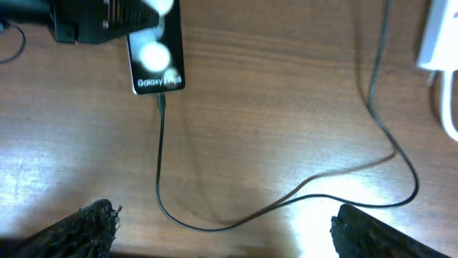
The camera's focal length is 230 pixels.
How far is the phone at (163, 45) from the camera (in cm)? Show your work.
Actual span ≈ 6.7 cm
Opposite edges: (128, 48), (182, 44)
Span in the image = √((182 - 128)² + (48 - 44)²) = 54 px
Depth = focal length × actual span / span in the image = 230 × 6.7 / 54 = 28.5 cm
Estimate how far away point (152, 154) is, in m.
0.343
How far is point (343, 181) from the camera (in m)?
0.339
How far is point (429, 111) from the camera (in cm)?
31.6
